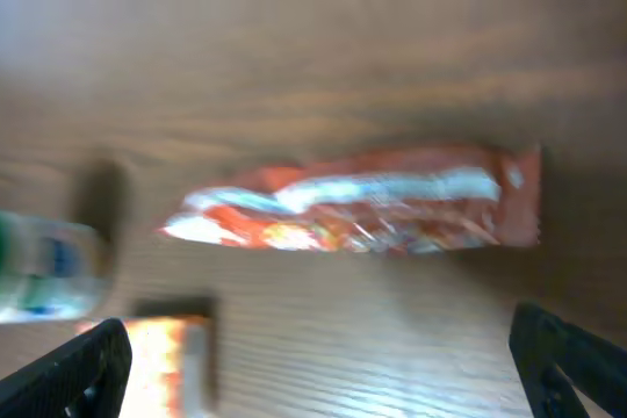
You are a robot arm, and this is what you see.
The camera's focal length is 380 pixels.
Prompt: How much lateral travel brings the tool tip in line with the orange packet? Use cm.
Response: right 2.4 centimetres

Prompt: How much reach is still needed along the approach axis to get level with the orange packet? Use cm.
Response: 9.3 centimetres

